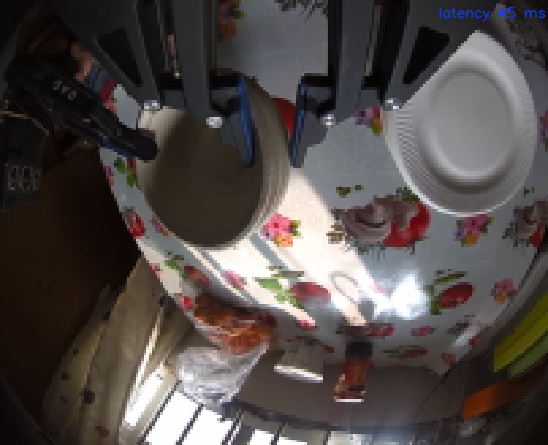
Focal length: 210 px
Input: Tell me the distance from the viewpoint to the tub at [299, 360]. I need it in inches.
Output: 15.0
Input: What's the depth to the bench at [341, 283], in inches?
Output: 11.1
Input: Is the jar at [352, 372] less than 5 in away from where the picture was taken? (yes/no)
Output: No
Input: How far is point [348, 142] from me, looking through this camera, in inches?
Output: 7.0
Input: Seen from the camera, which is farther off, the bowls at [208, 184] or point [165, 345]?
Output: point [165, 345]
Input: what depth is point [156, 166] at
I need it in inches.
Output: 6.3
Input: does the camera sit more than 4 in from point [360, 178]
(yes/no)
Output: Yes
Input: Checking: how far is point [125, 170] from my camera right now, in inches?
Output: 12.5
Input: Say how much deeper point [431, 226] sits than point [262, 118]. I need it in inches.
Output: 3.7
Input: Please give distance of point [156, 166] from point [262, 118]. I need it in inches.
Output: 4.7
